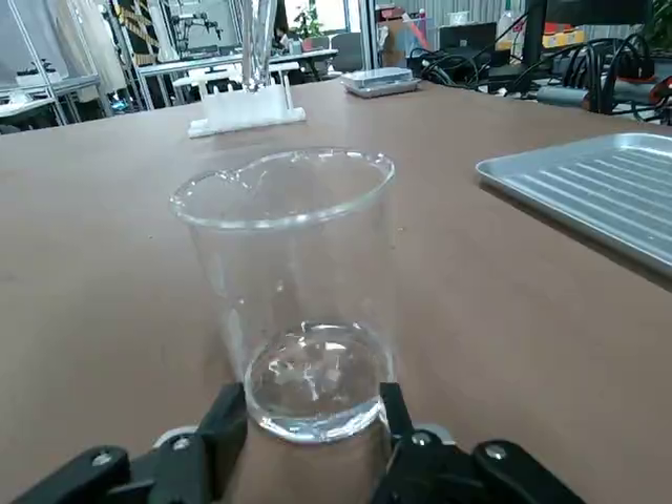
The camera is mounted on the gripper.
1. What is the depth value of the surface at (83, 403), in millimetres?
About 195 mm
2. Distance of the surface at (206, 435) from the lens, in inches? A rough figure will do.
About 4 in
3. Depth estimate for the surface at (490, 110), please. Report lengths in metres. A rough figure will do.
About 0.65 m
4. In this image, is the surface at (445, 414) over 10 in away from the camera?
No
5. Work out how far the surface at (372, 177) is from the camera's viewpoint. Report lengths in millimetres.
About 175 mm
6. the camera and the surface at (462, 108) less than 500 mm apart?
No
